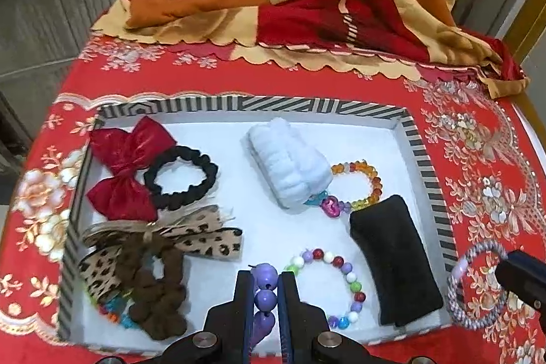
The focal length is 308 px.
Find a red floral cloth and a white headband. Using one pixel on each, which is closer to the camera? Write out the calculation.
Red floral cloth: at (516, 192), depth ≈ 31.7 cm
White headband: at (289, 163), depth ≈ 25.1 cm
Compare the depths: 25.1 < 31.7
Answer: white headband
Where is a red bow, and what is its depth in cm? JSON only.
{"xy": [128, 172], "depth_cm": 26.0}
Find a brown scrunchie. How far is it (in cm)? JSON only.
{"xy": [153, 291], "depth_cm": 20.8}
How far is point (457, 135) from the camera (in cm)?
34.7
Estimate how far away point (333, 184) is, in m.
0.291
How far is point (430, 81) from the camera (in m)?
0.389
